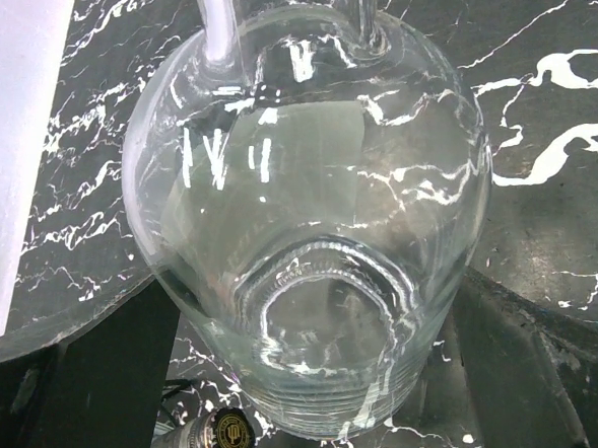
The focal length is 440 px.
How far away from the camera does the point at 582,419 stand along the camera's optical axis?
0.07 m

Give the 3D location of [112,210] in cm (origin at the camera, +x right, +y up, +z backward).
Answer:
(-18.2, 1.3, -44.0)

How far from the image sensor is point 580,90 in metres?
0.19

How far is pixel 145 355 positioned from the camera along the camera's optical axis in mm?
118

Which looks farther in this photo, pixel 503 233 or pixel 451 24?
pixel 451 24

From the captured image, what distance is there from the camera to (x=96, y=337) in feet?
0.31

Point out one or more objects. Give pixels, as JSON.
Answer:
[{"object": "bottle", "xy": [307, 208]}]

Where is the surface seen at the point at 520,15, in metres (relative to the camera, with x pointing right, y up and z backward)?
(0.114, 0.107, -0.218)

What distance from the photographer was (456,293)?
0.14 m

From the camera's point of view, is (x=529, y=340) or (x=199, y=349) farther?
(x=199, y=349)

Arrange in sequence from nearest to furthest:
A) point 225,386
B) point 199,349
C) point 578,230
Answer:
point 578,230 → point 225,386 → point 199,349

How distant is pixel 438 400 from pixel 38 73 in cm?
66.7

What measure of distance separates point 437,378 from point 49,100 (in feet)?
2.06

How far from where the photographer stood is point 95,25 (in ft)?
1.87

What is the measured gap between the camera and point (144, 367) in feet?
0.39

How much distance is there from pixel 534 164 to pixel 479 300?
0.11 m

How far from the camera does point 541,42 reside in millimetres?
208

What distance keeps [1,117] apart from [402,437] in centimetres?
62.5
